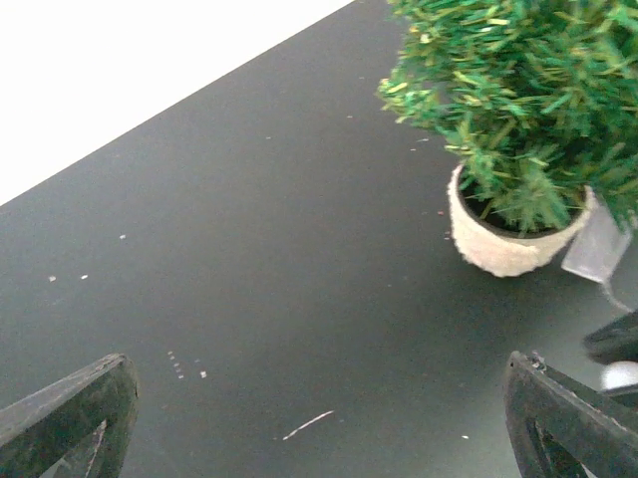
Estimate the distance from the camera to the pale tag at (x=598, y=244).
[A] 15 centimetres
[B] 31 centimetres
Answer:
[B]
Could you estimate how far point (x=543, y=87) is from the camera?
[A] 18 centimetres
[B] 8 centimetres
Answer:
[A]
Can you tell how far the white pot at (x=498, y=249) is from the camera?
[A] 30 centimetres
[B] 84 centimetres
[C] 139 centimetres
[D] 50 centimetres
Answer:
[A]
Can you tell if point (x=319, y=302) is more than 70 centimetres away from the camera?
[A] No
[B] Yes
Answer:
[A]
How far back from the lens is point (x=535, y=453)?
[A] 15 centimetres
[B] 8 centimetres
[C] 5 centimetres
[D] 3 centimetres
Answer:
[B]
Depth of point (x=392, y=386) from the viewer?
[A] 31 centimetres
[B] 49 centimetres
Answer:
[A]
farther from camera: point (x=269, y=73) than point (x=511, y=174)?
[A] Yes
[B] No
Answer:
[A]
